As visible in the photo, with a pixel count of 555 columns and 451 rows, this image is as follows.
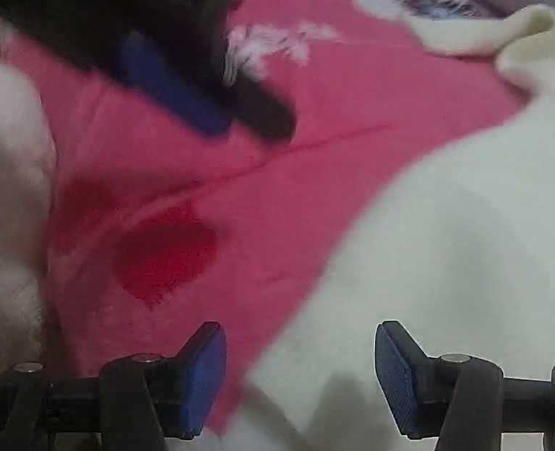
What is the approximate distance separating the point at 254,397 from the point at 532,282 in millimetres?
146

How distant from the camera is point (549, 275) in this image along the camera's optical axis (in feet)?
0.801

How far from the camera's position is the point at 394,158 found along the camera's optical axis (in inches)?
12.11

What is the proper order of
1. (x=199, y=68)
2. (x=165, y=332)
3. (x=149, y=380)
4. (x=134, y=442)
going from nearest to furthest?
(x=134, y=442) → (x=149, y=380) → (x=199, y=68) → (x=165, y=332)

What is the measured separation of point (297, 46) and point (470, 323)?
269 millimetres

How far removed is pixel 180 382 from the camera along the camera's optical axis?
92mm

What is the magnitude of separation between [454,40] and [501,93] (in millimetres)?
89

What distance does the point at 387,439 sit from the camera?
0.548 ft

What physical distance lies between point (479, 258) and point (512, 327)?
0.041 metres

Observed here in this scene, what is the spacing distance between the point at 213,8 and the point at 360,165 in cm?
16.5

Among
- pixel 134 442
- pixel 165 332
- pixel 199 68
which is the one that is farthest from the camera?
pixel 165 332

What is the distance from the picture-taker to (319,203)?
0.856 ft

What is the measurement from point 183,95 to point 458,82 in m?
0.335

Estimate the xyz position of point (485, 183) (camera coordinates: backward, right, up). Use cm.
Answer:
(-29.3, 11.9, 2.3)

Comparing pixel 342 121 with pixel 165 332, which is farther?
pixel 342 121

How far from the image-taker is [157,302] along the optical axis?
211mm

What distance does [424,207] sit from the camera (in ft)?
0.861

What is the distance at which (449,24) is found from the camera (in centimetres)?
53.5

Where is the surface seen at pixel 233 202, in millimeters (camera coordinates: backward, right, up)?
(-252, -20, 11)

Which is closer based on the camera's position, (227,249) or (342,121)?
(227,249)

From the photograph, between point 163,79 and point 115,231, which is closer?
point 163,79

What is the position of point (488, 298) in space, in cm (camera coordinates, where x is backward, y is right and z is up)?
(-22.3, 9.2, -3.2)

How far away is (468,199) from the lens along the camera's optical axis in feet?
0.908
